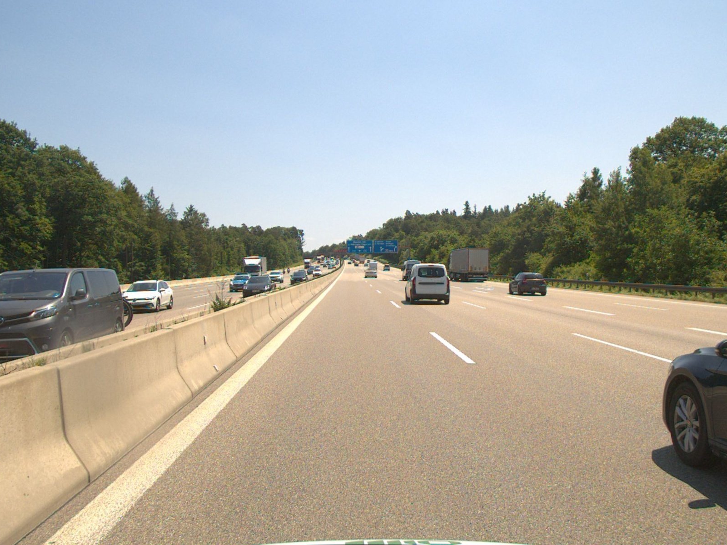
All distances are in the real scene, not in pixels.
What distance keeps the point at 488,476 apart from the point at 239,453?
209 cm

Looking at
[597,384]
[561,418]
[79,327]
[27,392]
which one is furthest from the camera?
[79,327]

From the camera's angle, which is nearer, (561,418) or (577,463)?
(577,463)

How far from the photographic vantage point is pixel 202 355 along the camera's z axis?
33.0 ft

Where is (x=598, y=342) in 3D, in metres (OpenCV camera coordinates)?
(5.09, 1.44, 15.89)

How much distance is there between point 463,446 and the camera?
6470 millimetres

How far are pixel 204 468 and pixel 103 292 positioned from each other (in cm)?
1149

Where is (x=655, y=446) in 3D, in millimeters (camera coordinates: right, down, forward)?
(2587, 1468, 6506)

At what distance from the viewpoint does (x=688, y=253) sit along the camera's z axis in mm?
53932

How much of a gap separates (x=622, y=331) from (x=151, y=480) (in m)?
15.6

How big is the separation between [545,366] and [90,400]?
801cm

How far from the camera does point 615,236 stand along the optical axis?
223 feet

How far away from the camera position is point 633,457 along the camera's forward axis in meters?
6.22

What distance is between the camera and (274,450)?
20.4ft

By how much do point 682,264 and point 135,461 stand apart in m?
56.3

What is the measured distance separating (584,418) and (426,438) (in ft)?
6.51

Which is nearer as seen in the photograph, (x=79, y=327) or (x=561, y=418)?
(x=561, y=418)

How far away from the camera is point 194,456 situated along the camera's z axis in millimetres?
5989

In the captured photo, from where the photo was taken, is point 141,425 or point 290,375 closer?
point 141,425

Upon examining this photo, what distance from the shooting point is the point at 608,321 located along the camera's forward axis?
2242 cm

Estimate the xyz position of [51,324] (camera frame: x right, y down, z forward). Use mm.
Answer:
(-6357, 1019, 14957)

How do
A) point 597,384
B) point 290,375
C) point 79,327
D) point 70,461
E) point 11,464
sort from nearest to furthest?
point 11,464
point 70,461
point 597,384
point 290,375
point 79,327

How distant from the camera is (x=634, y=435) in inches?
271
